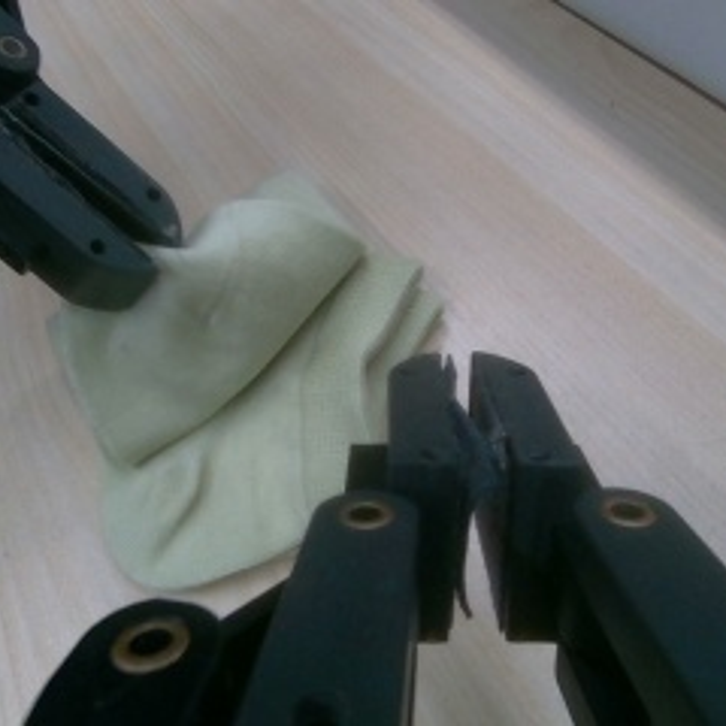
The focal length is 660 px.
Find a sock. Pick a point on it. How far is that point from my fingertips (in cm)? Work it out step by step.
Where the fingertips would meet: at (447, 401), depth ≈ 11.2 cm
Sock: at (240, 364), depth ≈ 16.3 cm
Ahead = object depth - fingertip depth = 16.3 - 11.2 = 5.1 cm
Right of the fingertips ≈ -4.7 cm
Down from the fingertips ≈ -0.6 cm
Total distance = √(ahead² + right² + down²) = √(5.1² + (-4.7)² + (-0.6)²) = 7.0 cm
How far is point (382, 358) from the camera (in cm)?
15.9
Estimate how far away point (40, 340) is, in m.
0.199
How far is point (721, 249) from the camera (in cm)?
16.6
